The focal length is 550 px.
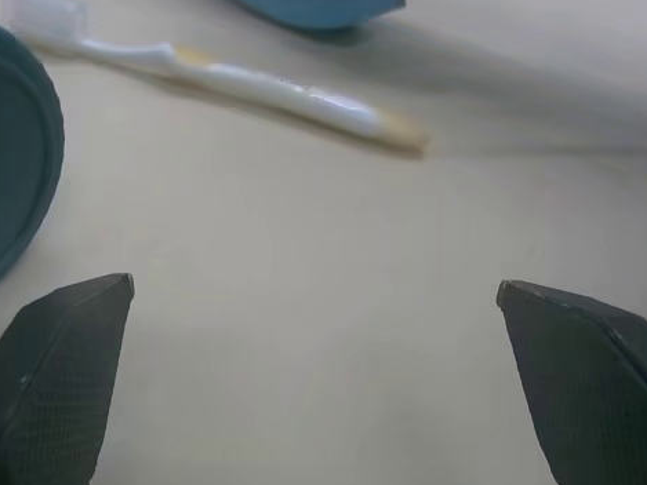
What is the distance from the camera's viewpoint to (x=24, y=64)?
0.107 meters

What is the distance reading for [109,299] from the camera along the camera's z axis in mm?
87

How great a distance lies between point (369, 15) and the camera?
0.276 meters

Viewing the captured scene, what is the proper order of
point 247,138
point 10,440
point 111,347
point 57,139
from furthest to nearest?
point 247,138 > point 57,139 > point 111,347 > point 10,440

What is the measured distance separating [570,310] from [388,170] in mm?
131

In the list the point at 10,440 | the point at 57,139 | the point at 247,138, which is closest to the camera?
the point at 10,440

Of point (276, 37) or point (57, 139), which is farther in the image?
point (276, 37)

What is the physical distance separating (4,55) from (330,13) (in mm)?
202

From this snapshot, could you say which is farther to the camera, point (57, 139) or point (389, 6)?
point (389, 6)

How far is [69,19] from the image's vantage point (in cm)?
22.7

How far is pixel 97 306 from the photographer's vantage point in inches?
3.20

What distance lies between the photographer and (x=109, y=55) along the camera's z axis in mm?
221

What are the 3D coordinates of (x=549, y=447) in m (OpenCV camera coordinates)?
(0.034, 0.031, 0.084)

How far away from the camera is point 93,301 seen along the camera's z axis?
79 millimetres

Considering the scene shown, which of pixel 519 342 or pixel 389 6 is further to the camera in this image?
pixel 389 6

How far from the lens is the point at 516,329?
0.096 meters

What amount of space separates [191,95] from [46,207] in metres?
0.104

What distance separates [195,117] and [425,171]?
0.294ft

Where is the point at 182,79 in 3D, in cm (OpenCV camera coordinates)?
(-5.8, -6.7, 22.2)

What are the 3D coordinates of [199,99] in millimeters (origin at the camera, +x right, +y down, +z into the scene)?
(-50, -57, 217)

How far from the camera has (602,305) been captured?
0.081m

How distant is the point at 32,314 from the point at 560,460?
78mm

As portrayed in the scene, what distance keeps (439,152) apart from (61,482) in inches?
7.39
